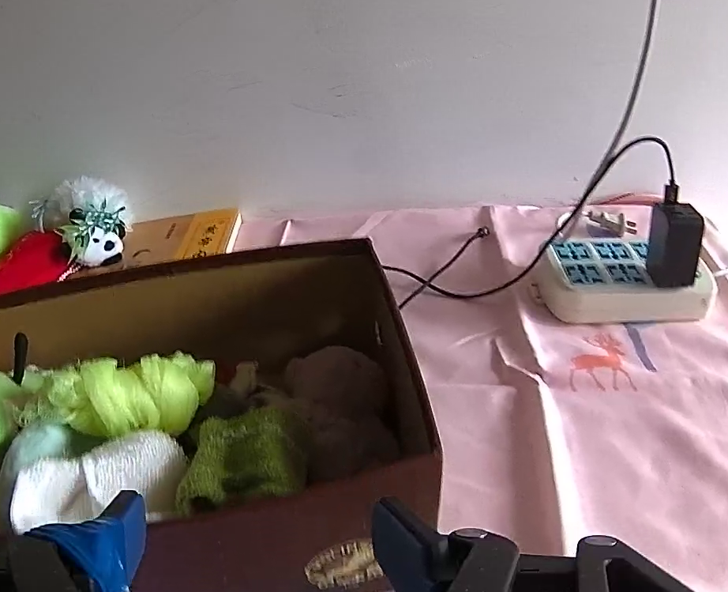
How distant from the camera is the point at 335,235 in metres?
0.652

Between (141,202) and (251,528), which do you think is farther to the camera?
(141,202)

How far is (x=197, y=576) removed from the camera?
250 millimetres

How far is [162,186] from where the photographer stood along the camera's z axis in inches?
26.27

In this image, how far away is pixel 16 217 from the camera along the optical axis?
0.653m

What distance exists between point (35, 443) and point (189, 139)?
43.2 cm

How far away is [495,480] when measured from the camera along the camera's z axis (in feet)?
1.191

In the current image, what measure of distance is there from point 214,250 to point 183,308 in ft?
0.670

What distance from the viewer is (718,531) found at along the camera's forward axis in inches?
12.25

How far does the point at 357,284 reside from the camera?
0.424 m

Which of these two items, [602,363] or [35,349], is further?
[602,363]

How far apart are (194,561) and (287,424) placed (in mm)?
92

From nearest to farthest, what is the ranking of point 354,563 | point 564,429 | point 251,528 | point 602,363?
1. point 251,528
2. point 354,563
3. point 564,429
4. point 602,363

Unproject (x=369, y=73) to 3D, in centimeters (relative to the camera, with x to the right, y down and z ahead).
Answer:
(1.3, -24.0, 60.9)

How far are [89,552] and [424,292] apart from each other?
0.476 metres

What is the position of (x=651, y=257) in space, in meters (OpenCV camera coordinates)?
(0.260, -0.040, 0.486)

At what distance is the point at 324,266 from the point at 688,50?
1.757ft

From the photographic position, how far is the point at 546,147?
2.160ft

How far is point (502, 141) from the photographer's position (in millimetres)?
655

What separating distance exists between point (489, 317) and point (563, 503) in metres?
0.204

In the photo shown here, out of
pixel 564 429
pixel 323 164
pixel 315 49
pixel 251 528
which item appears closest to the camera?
pixel 251 528

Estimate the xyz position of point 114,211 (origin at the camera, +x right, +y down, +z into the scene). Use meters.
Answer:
(-0.280, -0.102, 0.627)

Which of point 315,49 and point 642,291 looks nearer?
point 642,291
